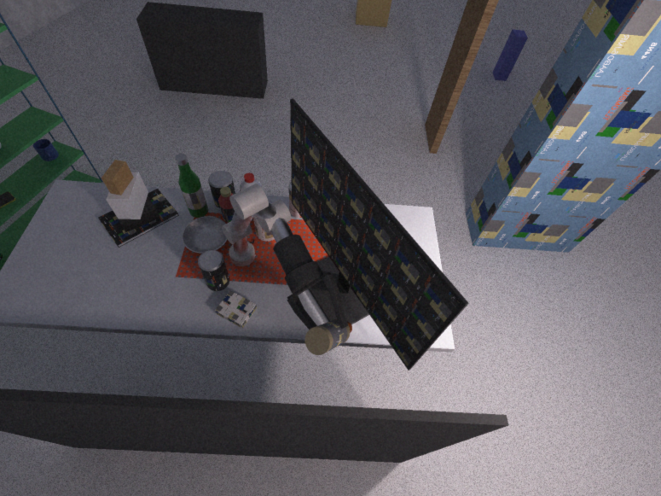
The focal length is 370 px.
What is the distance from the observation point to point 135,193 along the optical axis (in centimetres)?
107.9

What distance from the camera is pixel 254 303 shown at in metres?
1.025

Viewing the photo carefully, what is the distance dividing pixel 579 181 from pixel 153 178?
230.0 cm

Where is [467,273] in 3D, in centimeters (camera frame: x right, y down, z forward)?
(75.9, 14.2, 206.6)

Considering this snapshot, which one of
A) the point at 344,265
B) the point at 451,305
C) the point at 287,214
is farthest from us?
the point at 344,265

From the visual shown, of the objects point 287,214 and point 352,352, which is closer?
point 287,214

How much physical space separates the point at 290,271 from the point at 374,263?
0.610ft

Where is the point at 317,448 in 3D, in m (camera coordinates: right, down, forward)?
(-0.041, 0.647, 1.204)

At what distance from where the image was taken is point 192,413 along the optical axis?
2.486ft

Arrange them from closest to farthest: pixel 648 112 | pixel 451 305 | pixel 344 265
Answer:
pixel 451 305, pixel 344 265, pixel 648 112

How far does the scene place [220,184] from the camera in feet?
3.753

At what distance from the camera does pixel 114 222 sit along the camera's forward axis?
1157 millimetres

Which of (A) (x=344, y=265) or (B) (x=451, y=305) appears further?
(A) (x=344, y=265)

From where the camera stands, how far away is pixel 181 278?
42.46 inches

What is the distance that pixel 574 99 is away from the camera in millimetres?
1378

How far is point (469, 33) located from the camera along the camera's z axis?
79.18 inches

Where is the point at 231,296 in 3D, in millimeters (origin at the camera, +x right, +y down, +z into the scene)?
(-274, 135, 1032)

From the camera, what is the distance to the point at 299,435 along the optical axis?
97.3cm

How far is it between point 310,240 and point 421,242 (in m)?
0.361

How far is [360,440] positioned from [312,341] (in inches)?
17.24

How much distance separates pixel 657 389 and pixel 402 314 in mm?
1785

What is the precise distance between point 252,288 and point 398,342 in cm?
44.8
